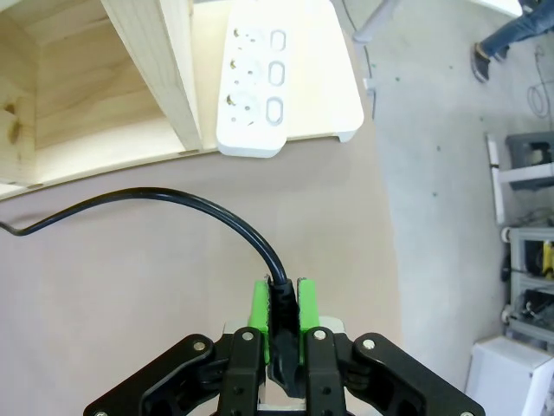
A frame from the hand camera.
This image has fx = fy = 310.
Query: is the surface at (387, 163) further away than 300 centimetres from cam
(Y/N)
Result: N
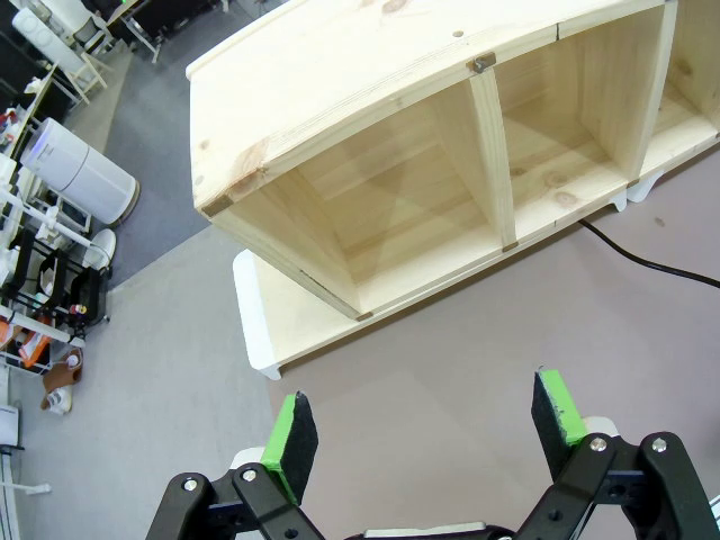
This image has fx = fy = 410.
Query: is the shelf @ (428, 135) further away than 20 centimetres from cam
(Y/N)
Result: Y
